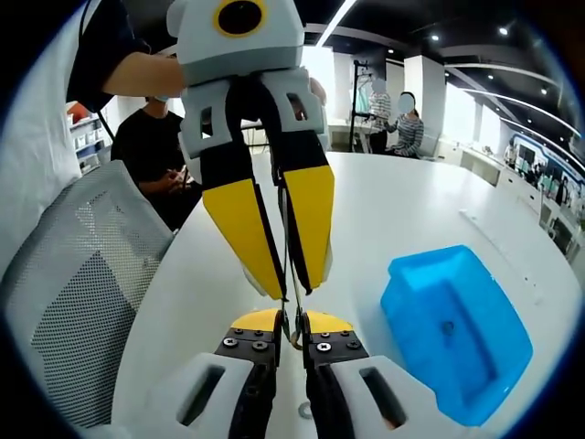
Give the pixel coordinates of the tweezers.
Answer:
(288,265)

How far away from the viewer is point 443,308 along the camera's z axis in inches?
5.78

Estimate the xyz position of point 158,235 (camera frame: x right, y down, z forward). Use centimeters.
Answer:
(-20.5, 1.7, 24.1)

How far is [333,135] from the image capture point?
8.484 feet

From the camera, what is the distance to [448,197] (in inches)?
15.28

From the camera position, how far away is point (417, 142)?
157.1 cm

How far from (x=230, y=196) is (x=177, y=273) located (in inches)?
7.48

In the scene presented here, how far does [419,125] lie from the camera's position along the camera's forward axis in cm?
146.8

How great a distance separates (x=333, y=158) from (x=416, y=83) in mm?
4046

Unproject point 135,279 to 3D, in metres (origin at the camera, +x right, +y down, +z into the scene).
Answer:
(-0.209, 0.073, 0.184)

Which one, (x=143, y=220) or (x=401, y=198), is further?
(x=401, y=198)

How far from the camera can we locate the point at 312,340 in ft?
0.246

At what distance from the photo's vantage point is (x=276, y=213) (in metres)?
0.314

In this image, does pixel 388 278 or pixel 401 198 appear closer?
pixel 388 278

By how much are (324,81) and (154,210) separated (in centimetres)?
417.0

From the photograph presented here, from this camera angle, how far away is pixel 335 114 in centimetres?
347.4

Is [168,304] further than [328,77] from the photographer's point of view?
No

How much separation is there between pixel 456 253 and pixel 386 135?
230.7 centimetres
